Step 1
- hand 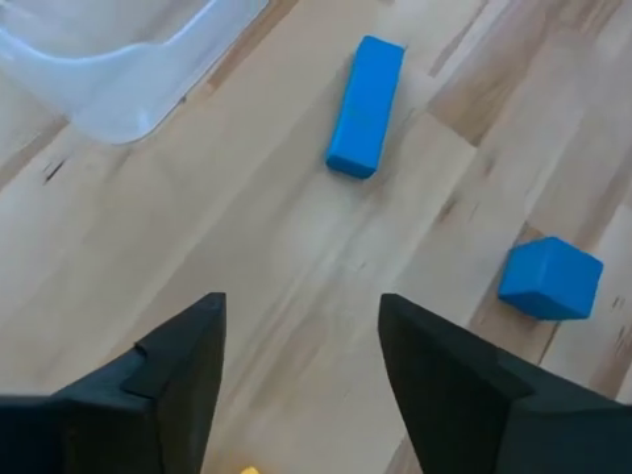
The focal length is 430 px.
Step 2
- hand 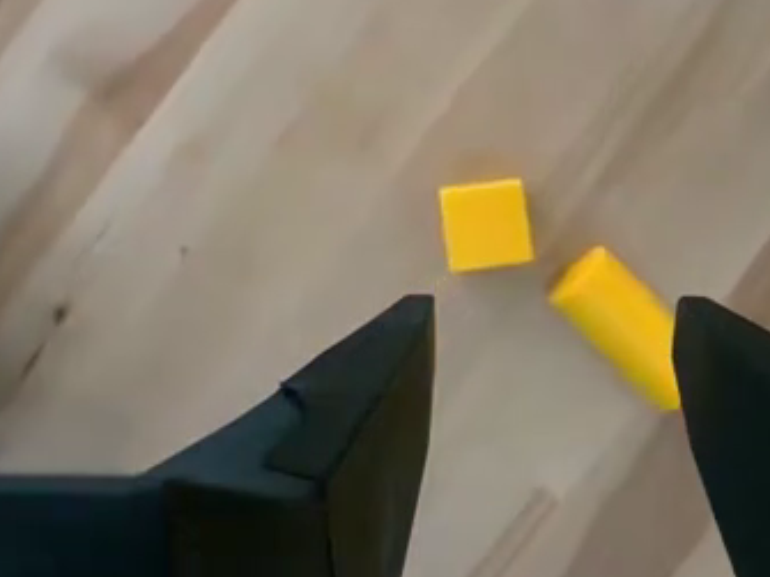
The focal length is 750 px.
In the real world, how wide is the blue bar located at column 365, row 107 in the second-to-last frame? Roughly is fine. In reality, the blue bar located at column 365, row 107 in the second-to-last frame is 1in wide.
